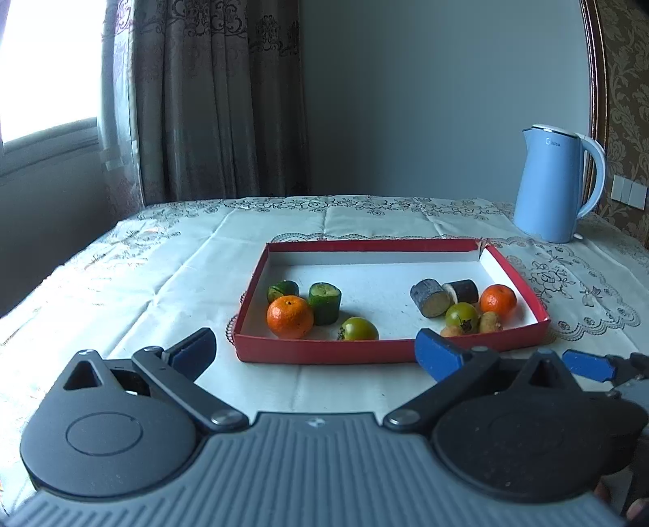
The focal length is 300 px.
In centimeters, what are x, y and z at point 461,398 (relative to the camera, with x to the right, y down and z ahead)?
(3.9, 3.7, 6.8)

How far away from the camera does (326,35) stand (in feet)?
3.647

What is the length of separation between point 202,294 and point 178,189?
0.573 m

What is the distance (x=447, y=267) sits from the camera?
402 mm

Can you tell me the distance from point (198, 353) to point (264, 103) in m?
1.259

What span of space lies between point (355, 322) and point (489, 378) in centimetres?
18.5

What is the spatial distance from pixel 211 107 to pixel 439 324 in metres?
0.919

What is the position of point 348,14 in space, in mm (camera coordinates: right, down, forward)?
(141, -1092, 1027)

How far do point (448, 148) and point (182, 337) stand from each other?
1.184 meters

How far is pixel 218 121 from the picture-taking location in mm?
900

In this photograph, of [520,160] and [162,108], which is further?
[520,160]

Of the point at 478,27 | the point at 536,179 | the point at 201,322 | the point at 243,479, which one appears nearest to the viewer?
the point at 243,479

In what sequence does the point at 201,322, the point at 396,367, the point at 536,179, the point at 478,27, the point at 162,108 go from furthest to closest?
1. the point at 478,27
2. the point at 162,108
3. the point at 536,179
4. the point at 201,322
5. the point at 396,367

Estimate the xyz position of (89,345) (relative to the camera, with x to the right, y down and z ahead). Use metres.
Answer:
(-0.258, 0.100, 0.263)

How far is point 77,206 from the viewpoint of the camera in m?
0.686

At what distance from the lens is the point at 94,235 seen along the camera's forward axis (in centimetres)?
74.9

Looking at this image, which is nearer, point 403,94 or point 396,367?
point 396,367

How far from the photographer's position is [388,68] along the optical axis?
3.520 feet

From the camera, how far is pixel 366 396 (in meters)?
0.228

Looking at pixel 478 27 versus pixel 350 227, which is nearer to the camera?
pixel 350 227

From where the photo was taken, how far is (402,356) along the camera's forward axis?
24.8cm

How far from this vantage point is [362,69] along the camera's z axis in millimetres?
1122

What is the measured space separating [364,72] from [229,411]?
1369 millimetres
